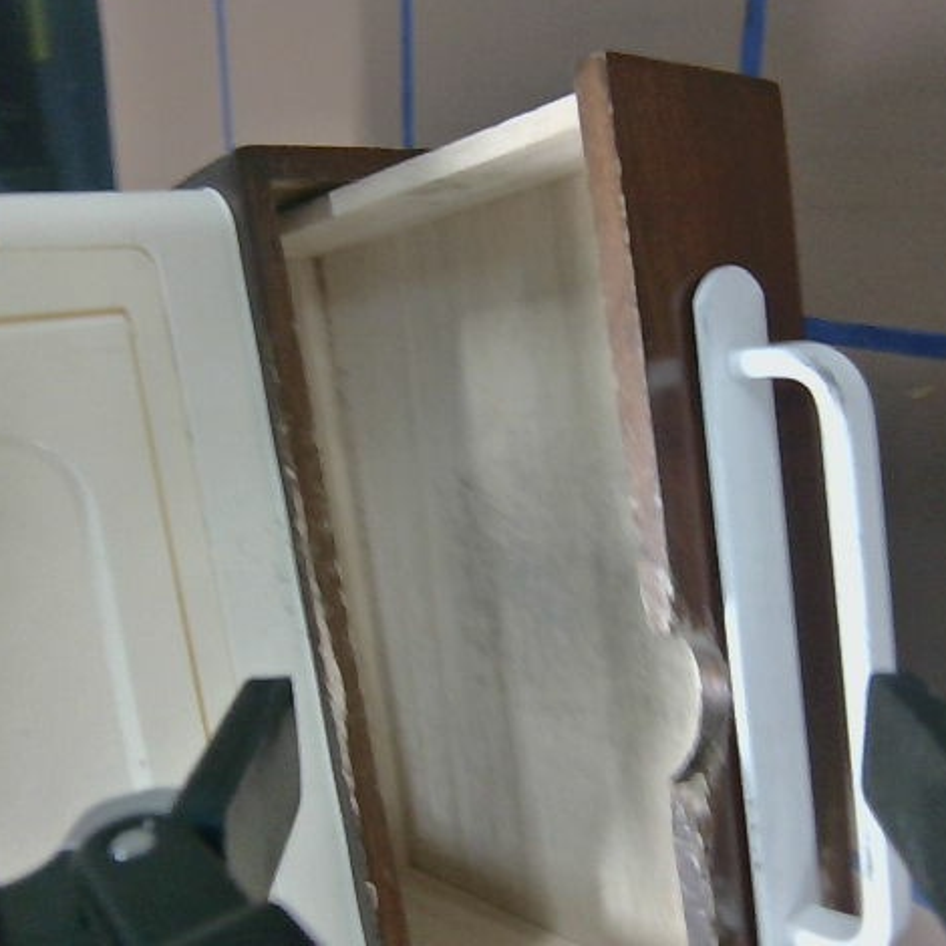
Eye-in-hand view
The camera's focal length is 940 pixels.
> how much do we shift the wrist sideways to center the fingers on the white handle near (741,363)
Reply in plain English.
Maybe 4.3 cm to the right.
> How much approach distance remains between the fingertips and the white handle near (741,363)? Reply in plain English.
8.1 cm along the approach axis.
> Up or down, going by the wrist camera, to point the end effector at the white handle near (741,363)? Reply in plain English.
Up, in the camera frame.
